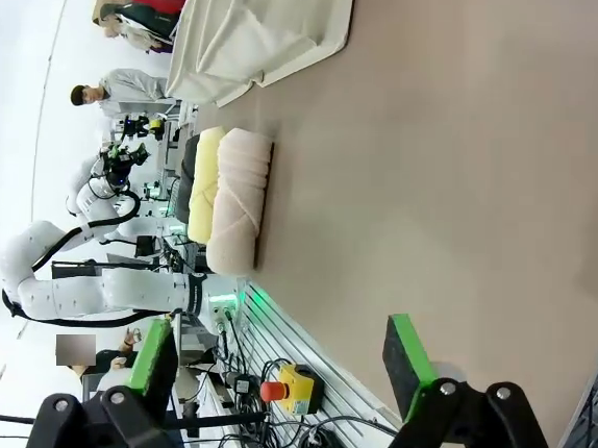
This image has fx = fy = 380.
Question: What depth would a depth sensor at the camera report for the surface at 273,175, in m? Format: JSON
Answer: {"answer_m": 0.546}

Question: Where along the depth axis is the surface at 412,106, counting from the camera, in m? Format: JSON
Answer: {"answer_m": 0.290}

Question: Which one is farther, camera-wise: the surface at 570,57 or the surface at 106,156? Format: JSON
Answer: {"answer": "surface at 106,156"}

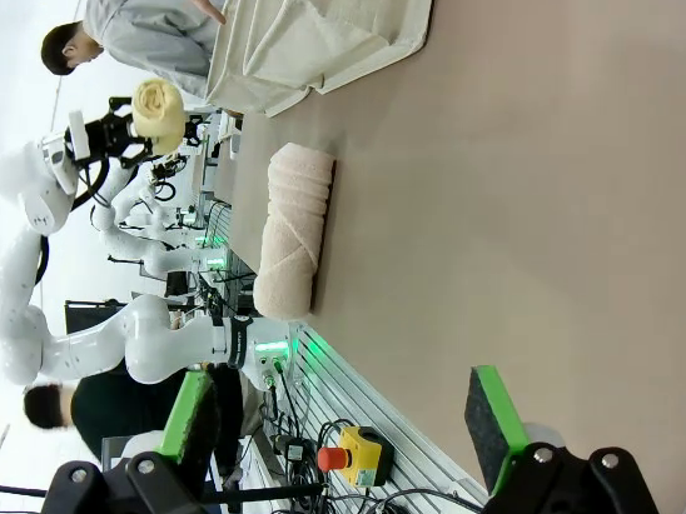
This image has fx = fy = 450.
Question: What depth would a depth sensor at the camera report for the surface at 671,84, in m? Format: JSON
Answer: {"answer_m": 0.171}

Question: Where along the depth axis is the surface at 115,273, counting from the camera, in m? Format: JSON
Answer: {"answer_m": 4.921}

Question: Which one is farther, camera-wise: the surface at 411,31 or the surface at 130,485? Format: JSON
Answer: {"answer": "surface at 411,31"}

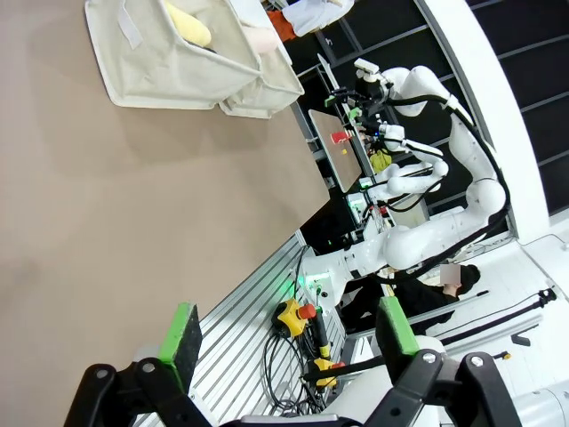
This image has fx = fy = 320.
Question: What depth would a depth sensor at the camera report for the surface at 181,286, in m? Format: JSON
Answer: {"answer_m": 0.398}

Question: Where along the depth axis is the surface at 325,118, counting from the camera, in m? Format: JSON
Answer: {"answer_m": 2.388}

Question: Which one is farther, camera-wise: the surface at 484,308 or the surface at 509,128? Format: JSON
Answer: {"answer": "surface at 509,128"}

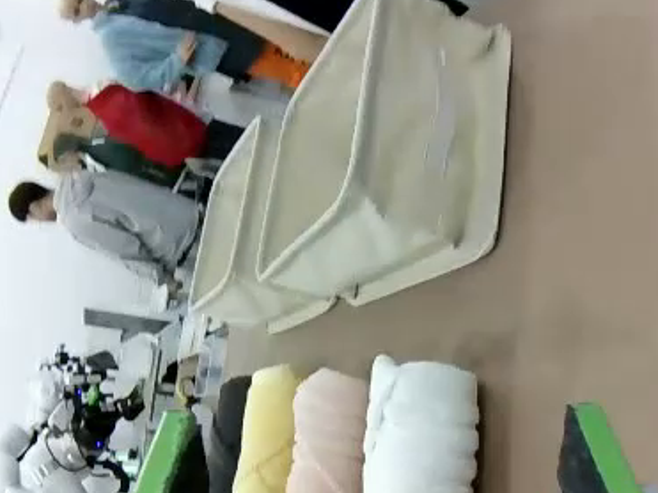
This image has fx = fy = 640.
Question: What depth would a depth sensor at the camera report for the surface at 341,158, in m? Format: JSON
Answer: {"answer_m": 0.747}

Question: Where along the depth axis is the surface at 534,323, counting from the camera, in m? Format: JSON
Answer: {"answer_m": 0.423}

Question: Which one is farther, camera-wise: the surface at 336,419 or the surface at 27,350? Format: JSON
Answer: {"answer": "surface at 27,350"}

